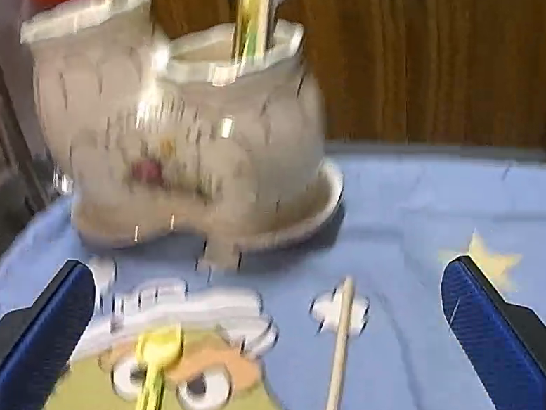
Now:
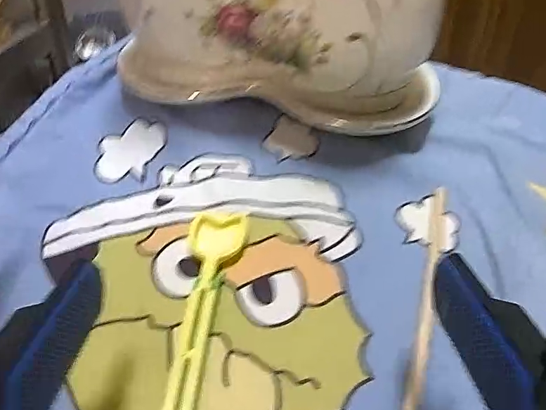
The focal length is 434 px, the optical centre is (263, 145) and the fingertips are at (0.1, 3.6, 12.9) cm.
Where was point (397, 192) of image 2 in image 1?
[311, 287]
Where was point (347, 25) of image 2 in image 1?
[230, 167]
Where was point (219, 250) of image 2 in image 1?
[160, 358]
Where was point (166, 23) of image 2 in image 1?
[97, 181]
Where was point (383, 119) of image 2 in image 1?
[292, 228]
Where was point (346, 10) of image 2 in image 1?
[226, 155]
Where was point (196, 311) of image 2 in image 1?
[144, 406]
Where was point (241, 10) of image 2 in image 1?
[150, 164]
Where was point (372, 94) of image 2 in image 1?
[273, 213]
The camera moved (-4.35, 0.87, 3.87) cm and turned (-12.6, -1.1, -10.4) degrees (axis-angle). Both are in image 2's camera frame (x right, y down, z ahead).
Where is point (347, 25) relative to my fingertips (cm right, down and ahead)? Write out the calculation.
In image 1: (230, 167)
Lens distortion: small
Corrected for the turn = (230, 167) rotated by (12.6, 1.1, 10.4) degrees = (243, 66)
Shift in x = 243 - 347 = -104 px
Pixels from centre = 243 - 263 = -20 px
Depth = (focal length * move right - pixels from centre * move ahead) / shift = (434 * (-4.35) - (-20) * 3.87) / (-104) = (-1887.9 - (-77.4)) / (-104) = -1810.5 / (-104) = 17.4 cm
Right of the camera: about 3.5 cm
Down from the camera: about -5.0 cm
From the fingertips = (right, down, depth) - fingertips = (3.5, -5.0, 17.4) - (0.1, 3.6, 12.9) = (3.4, -8.6, 4.5) cm
If I closed now, would that point be between the fingertips? no
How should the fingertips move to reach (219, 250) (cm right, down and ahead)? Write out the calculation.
In image 1: (160, 358)
Lens distortion: too large to triangulate
Depth by eye: about 17.1 cm
Right of the camera = (x - centre x) * depth / focal length = (219 - 263) * 17.1 / 434 = -1.7 cm
Down from the camera = (y - centre y) * depth / focal length = (250 - 145) * 17.1 / 434 = 4.1 cm
From the fingertips = (right, down, depth) - fingertips = (-1.7, 4.1, 17.1) - (0.1, 3.6, 12.9) = (-1.8, 0.5, 4.2) cm
If I closed now, would that point be between the fingertips? no
